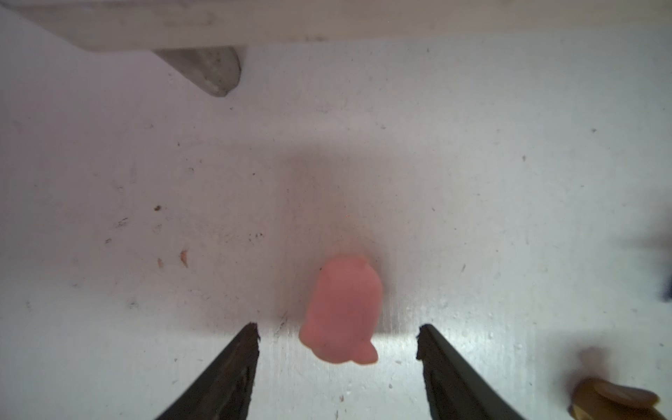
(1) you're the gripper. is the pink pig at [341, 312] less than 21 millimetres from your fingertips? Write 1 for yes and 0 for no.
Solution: 1
